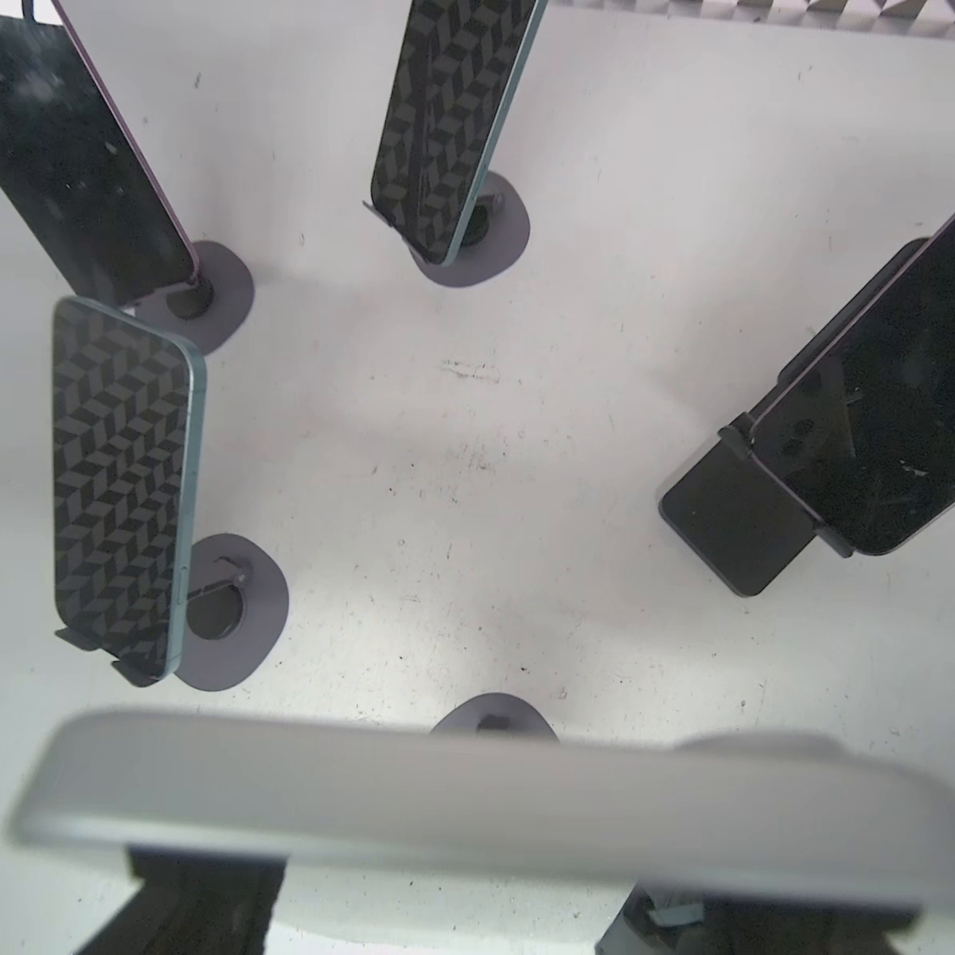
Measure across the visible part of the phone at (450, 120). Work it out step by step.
Physical size ≈ 6.2 cm
Edge pixels: (389, 104), (498, 134)
Size in pixels = √((498 - 389)² + (134 - 104)²) = 113 px
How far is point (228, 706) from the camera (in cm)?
31.6
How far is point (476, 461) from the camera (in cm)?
33.4
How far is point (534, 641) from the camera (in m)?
0.305
